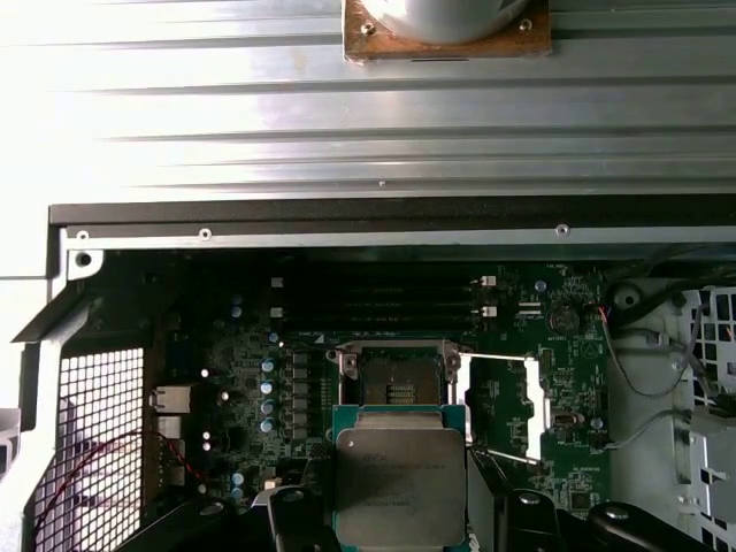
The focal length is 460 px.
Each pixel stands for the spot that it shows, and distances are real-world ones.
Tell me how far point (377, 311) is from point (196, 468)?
6.52 inches

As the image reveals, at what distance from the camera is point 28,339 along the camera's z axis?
190mm

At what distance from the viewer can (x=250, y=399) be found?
0.320 metres

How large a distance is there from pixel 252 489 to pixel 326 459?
0.207 meters

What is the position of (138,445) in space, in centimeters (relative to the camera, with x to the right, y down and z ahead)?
(-14.4, 10.2, 28.1)

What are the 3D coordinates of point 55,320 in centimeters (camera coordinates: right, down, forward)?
(-13.3, 1.7, 19.2)

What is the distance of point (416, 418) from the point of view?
157 mm

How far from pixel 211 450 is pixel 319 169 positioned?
8.57 inches

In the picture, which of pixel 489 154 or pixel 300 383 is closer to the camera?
pixel 300 383

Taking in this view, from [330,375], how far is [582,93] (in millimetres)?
287

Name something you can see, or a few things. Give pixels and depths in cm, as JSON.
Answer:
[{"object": "cpu cover", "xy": [503, 408], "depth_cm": 31.4}]

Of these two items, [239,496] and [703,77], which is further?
[703,77]

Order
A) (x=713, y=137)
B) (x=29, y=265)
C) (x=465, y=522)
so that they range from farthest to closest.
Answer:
(x=713, y=137), (x=29, y=265), (x=465, y=522)

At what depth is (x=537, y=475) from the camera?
310mm

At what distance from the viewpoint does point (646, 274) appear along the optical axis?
0.325 meters

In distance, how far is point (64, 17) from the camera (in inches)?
14.46

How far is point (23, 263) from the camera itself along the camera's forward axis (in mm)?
179

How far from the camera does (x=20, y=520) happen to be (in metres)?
0.173
